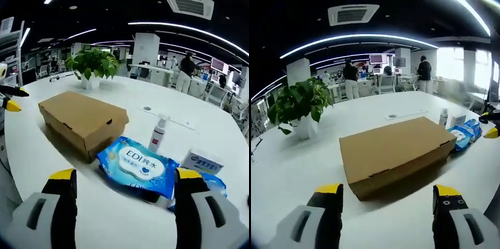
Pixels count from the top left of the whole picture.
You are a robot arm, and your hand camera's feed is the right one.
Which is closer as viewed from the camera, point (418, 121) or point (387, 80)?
point (418, 121)

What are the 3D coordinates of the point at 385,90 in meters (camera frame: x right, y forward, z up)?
(0.265, 2.805, 0.905)

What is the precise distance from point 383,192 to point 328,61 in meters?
7.007

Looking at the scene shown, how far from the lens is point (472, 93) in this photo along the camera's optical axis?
150.3cm

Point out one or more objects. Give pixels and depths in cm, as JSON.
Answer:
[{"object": "blue wet-wipe pack", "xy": [460, 138], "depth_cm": 31.0}, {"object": "potted plant", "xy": [300, 106], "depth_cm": 38.7}, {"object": "brown cardboard shoe box", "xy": [393, 154], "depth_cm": 22.3}]

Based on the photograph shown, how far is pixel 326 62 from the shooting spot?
525.5cm

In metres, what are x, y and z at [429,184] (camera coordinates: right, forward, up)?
(0.137, 0.224, -0.154)

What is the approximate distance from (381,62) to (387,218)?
11.541ft

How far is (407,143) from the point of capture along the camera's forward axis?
0.820ft

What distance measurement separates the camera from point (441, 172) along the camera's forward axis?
0.249 meters

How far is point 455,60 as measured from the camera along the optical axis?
3011 mm

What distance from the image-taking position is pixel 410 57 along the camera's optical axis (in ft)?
16.988

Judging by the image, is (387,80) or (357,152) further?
(387,80)

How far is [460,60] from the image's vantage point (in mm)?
2795

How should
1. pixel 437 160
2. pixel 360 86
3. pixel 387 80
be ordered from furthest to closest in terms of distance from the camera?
pixel 360 86, pixel 387 80, pixel 437 160

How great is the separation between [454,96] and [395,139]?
469.6 centimetres

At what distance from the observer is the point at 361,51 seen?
519.3 cm

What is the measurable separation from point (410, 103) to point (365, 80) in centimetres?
259.6
